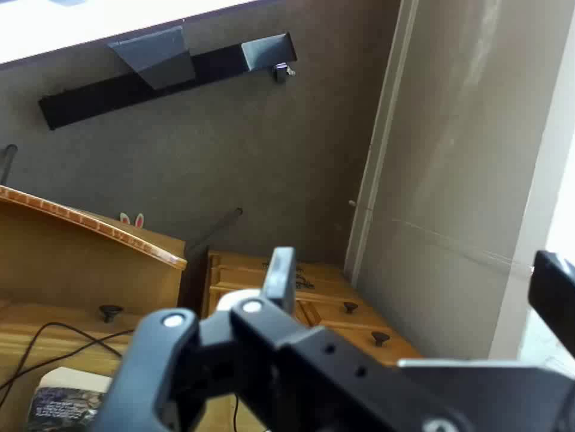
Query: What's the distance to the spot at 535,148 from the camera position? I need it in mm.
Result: 662 mm.
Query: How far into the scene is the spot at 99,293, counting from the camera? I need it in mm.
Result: 769 mm.
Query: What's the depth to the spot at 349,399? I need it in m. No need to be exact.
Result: 0.08 m.
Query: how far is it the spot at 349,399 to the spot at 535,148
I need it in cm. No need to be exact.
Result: 71 cm.
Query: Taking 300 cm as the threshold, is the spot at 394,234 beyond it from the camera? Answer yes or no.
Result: No.
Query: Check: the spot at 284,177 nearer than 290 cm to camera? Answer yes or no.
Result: Yes.
